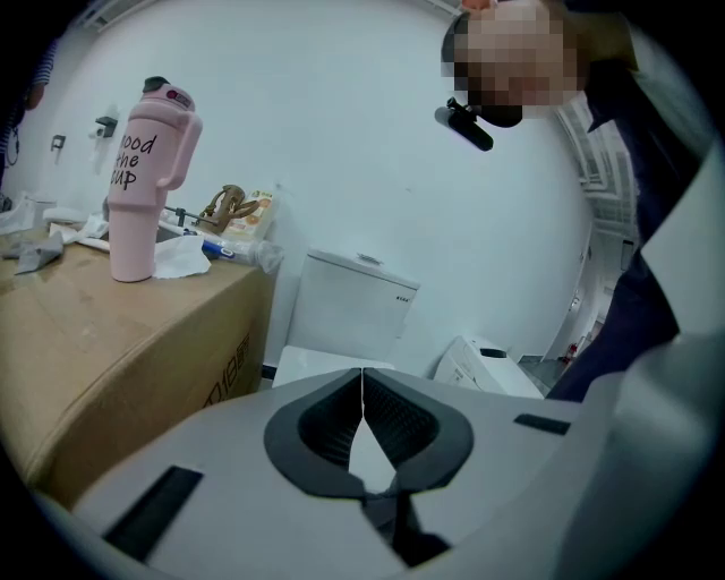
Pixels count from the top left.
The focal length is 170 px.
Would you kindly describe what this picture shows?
A wide-angle view past a gripper's dark jaws shows a white toilet against a pale wall, a cardboard box holding a pink tumbler and assorted items, and a person with a blurred face leaning in on the right.
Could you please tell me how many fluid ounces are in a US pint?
There are 16 US fluid ounces in a US pint.
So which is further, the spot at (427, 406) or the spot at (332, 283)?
the spot at (332, 283)
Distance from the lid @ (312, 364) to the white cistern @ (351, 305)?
199 mm
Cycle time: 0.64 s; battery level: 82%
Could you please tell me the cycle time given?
0.64 s
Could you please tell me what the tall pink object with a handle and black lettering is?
A tumbler cup
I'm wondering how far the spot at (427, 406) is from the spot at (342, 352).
509 mm
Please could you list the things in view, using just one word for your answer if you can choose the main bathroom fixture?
Toilet
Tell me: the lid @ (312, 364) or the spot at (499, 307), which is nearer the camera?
the lid @ (312, 364)
